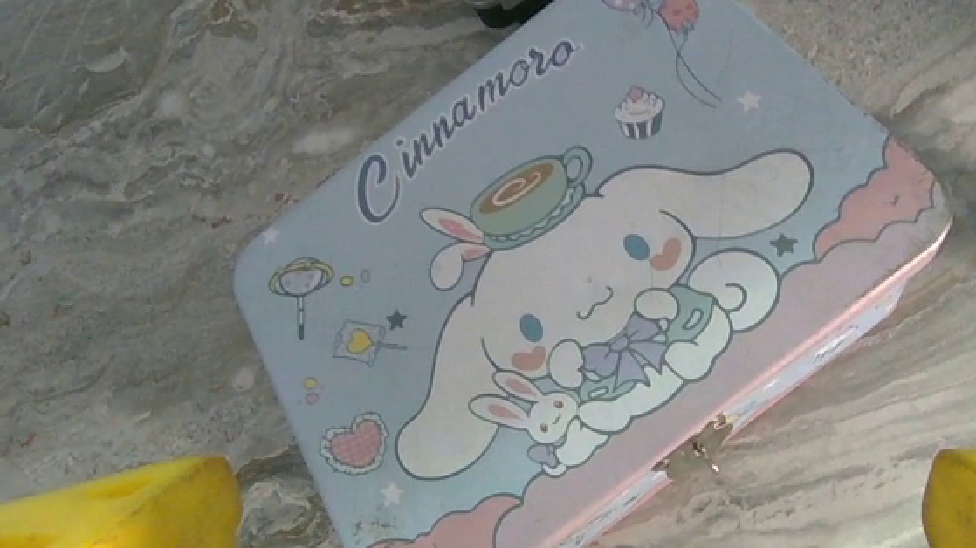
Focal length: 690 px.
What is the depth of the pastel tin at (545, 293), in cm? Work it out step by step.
True size ≈ 17.2 cm
Edge pixels: (311, 474), (823, 80)
Apparent size = √((823 - 311)² + (474 - 80)²) = 646 px
Depth = focal length × true size / apparent size = 690 × 17.2 / 646 = 18.4 cm
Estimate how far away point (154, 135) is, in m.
0.365
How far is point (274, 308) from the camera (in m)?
0.207
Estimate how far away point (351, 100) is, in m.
0.330
